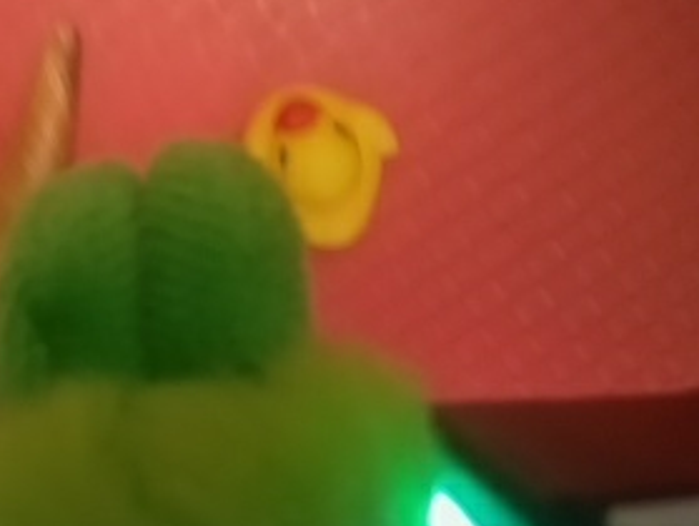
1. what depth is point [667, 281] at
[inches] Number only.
8.4
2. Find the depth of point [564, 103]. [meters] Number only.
0.201
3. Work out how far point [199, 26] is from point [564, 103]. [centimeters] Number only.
8.6
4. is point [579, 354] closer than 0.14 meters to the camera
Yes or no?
no
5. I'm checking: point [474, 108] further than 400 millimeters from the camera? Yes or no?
no
